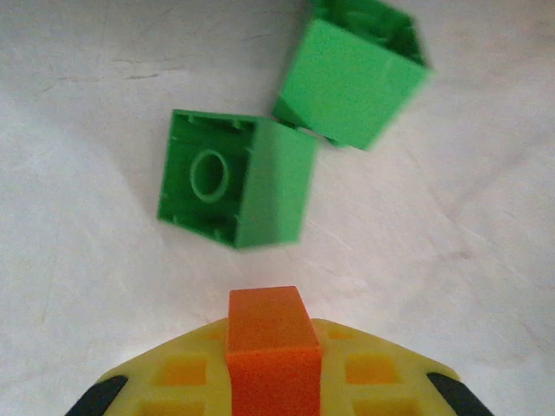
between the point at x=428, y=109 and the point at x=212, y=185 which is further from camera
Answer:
The point at x=428, y=109, I'd say.
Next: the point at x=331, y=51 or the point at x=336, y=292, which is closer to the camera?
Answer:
The point at x=331, y=51 is closer.
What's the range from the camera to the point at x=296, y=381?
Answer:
I'd say 2.5 inches.
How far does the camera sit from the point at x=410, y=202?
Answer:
The depth is 4.7 inches.
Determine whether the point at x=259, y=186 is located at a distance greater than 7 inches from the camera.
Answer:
no
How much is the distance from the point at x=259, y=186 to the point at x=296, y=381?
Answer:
Just about 1.7 inches.
